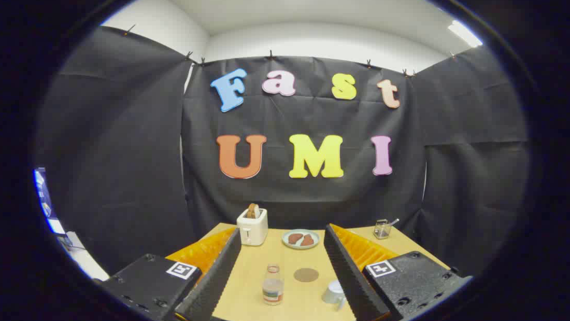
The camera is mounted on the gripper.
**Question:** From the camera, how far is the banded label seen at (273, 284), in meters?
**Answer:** The banded label seen at (273, 284) sits about 0.307 m away.

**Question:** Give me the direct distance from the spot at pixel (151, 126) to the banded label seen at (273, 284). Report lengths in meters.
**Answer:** About 1.067 m apart.

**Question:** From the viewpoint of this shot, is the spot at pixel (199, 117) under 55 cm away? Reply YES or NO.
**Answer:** NO

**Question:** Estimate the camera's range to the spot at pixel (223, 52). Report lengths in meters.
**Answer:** Around 1.141 m.

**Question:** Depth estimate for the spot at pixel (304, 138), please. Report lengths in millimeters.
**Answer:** It's 1071 mm away.

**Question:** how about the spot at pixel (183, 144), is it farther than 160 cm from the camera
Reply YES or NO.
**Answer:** NO

